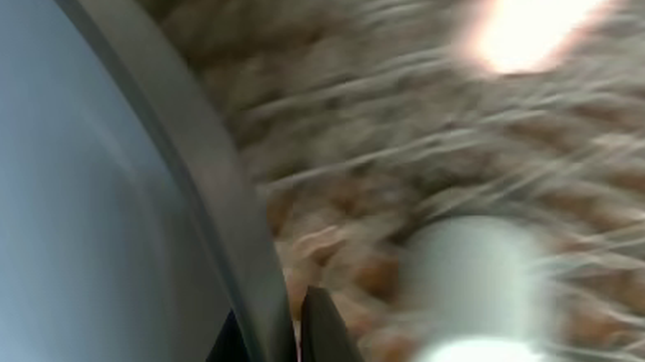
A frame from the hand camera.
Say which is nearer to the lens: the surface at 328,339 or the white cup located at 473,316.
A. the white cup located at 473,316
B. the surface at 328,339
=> B.
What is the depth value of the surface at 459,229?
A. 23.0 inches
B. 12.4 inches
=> B.
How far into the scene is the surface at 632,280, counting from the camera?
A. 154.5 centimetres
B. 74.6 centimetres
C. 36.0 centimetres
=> C.
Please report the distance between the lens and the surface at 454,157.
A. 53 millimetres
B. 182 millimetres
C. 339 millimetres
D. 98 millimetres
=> C.
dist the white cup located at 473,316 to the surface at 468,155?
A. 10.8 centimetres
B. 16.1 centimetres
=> A.
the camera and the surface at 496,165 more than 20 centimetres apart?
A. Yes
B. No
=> A.
